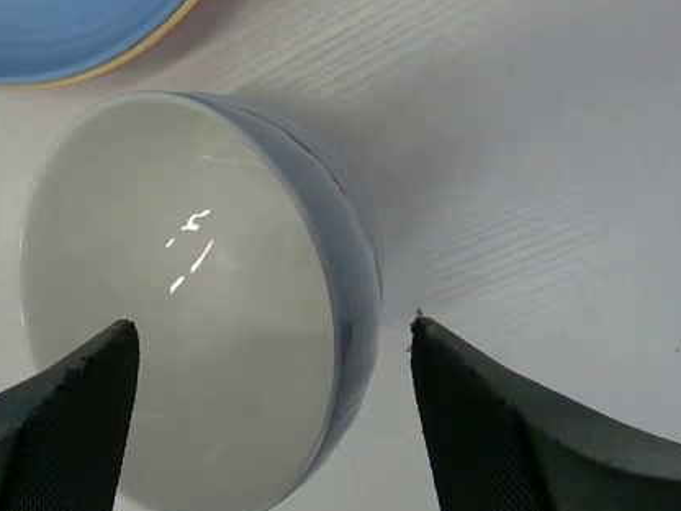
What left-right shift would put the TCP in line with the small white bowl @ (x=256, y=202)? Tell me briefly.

For the small white bowl: 0.9 centimetres left.

